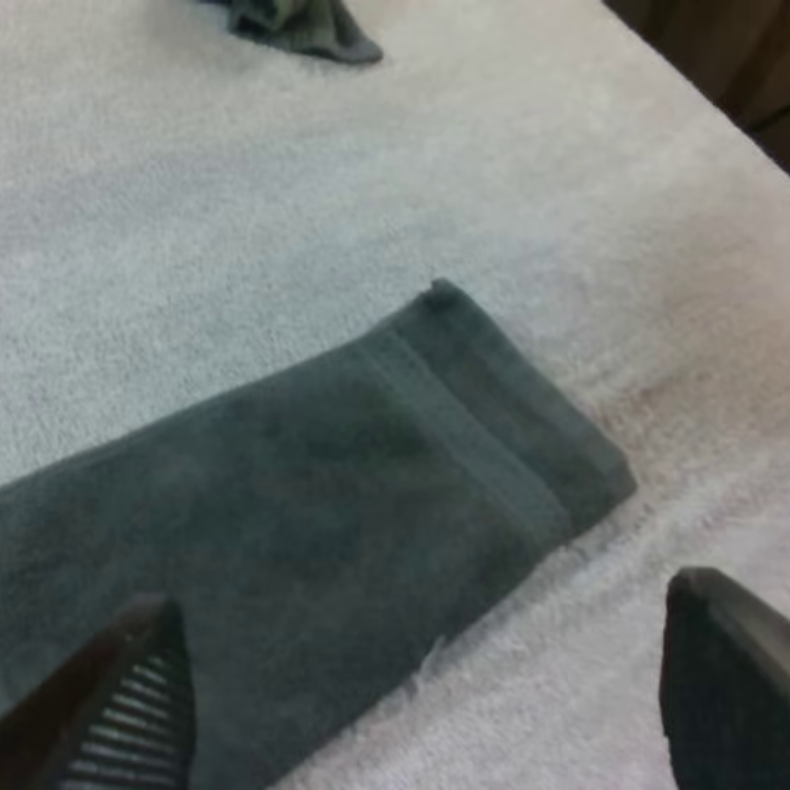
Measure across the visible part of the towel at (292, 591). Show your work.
Real size ≈ 13.0 cm
Opposite edges: (205, 403), (351, 718)
Apparent size = √((351 - 205)² + (718 - 403)²) = 347 px
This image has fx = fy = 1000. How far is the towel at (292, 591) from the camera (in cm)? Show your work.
Depth = focal length · real size / apparent size = 1000 · 13.0 / 347 = 37.5 cm
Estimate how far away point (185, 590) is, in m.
0.34
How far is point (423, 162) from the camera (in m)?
0.50
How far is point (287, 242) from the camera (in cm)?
44.6
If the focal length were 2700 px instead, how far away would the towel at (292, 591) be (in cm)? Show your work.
Depth = focal length · real size / apparent size = 2700 · 13.0 / 347 = 101.2 cm
